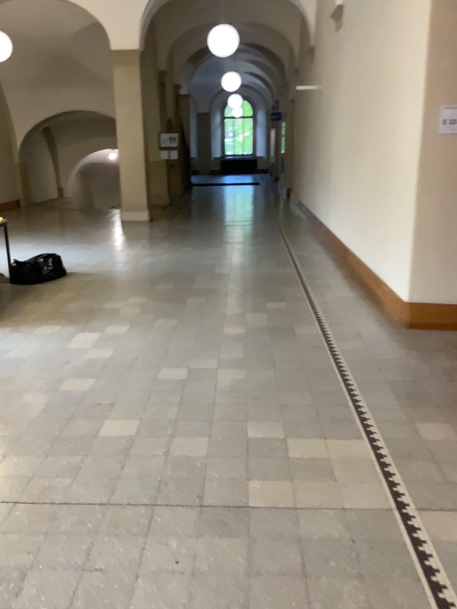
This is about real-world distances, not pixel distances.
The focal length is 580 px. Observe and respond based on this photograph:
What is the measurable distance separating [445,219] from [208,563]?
3452 millimetres

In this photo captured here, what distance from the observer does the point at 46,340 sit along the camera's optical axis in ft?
14.9

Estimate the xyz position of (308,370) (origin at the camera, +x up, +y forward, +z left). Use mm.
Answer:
(-445, 3925, -533)

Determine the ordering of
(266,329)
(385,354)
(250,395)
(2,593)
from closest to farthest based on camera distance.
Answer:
(2,593), (250,395), (385,354), (266,329)

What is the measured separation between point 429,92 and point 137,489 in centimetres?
357

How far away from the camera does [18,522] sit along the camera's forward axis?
2342 millimetres

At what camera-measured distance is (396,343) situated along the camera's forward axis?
444 centimetres

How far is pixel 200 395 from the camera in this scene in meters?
3.57

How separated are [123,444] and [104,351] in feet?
4.74

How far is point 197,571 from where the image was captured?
2.08 metres

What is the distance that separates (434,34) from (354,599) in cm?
392

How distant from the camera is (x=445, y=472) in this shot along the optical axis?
2722 mm

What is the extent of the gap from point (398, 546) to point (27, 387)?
245 cm

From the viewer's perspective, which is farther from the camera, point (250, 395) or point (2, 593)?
point (250, 395)

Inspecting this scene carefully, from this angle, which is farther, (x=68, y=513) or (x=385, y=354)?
(x=385, y=354)

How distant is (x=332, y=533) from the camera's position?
7.52 feet

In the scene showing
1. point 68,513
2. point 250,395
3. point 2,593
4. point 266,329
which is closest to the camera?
point 2,593

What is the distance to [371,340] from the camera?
448cm

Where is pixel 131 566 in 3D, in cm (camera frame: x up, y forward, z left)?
(-95, 210, 35)

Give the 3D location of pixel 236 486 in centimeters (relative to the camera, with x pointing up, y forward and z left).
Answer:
(-82, 261, -4)

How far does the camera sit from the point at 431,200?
15.0 feet

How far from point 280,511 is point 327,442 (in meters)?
0.65
